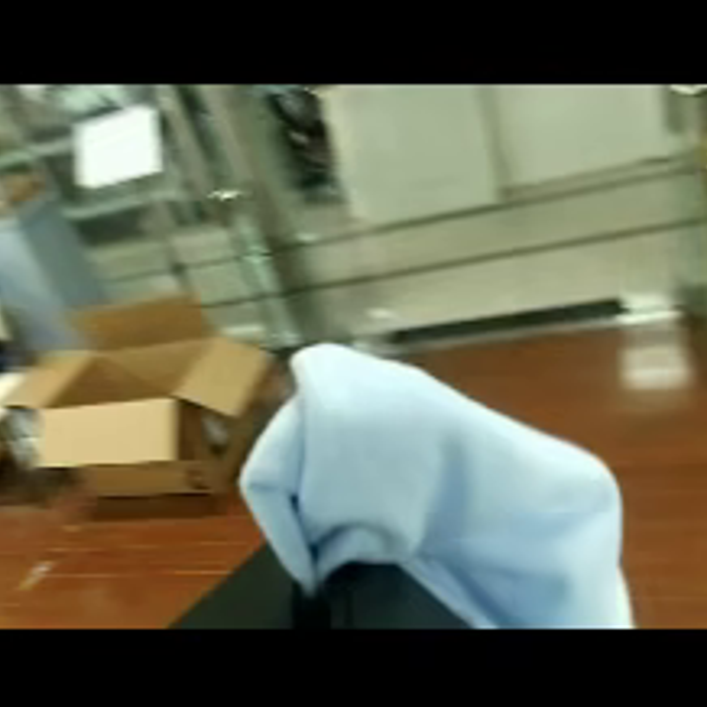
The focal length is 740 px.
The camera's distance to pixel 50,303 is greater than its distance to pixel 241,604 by 3.10 meters.
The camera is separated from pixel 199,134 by 3.04 meters.
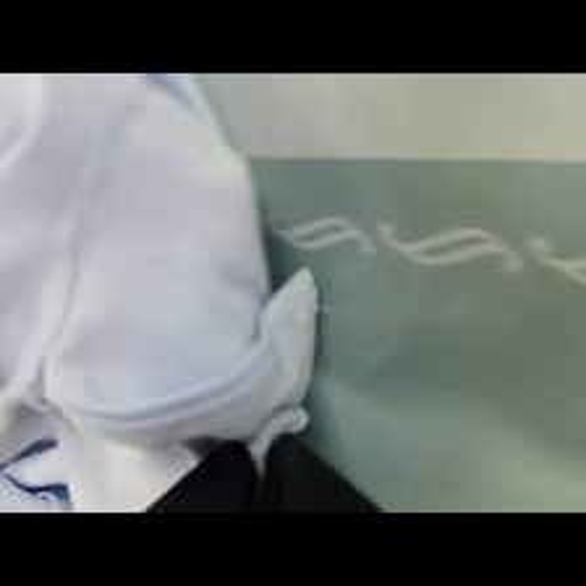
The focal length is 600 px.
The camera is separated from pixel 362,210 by 0.14 meters.
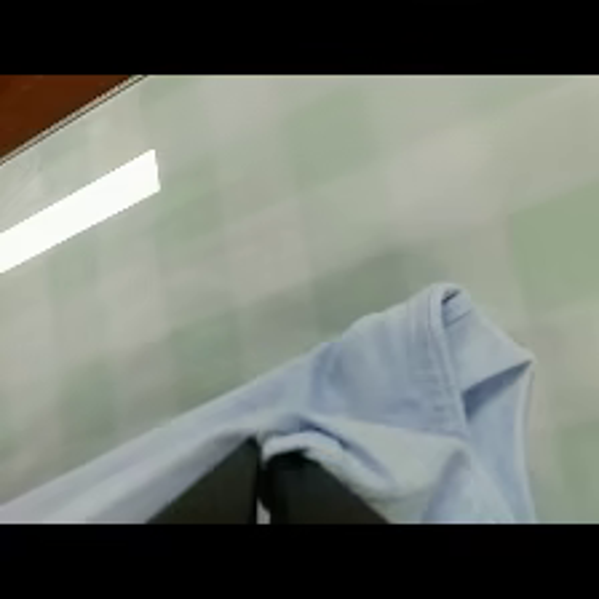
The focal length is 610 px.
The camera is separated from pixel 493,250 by 0.22 meters.
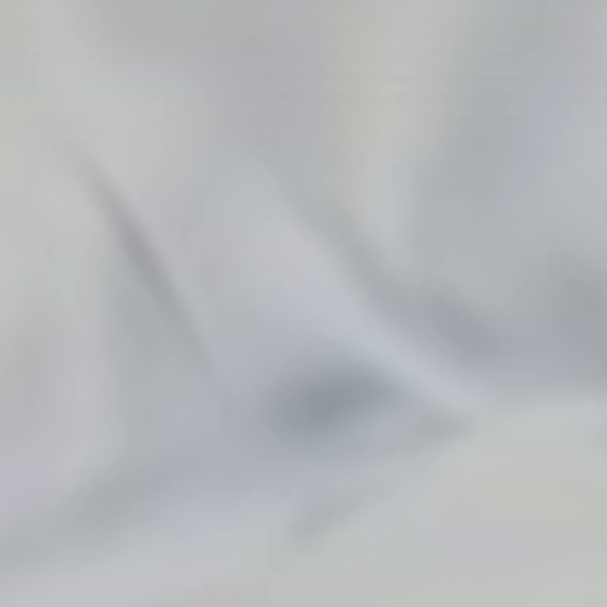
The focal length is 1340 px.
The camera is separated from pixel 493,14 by 0.24 meters.
